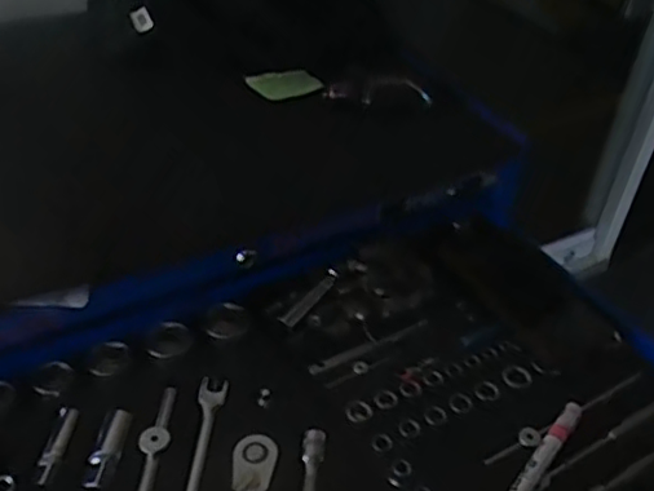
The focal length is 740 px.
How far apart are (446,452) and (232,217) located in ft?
0.965

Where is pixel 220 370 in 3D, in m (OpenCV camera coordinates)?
(-0.088, 0.103, 0.618)

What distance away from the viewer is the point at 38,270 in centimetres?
65.1

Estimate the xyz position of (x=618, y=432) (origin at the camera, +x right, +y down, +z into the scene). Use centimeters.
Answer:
(23.7, 15.2, 59.3)

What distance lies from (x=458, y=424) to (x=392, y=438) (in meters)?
0.057

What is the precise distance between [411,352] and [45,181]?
37.7cm

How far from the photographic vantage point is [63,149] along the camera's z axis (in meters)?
0.725

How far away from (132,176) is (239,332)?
0.206 meters

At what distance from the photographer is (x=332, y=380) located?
617mm

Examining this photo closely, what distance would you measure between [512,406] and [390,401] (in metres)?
0.101

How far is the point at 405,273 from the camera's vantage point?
2.312ft

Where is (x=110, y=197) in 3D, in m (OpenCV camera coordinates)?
(-0.208, -0.047, 0.723)

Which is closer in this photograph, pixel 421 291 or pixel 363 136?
pixel 421 291

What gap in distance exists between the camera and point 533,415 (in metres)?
0.600

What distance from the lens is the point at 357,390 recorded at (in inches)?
23.78

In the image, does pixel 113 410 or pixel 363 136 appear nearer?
pixel 113 410

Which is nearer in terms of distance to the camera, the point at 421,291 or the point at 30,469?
the point at 30,469

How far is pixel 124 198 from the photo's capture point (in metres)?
0.724

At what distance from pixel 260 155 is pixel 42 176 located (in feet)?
0.792

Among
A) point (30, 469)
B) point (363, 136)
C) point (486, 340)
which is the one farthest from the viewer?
point (363, 136)

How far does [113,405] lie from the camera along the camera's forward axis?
58.1 centimetres

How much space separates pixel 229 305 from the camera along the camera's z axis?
65.8 cm

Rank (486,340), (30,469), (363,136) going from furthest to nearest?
(363,136)
(486,340)
(30,469)
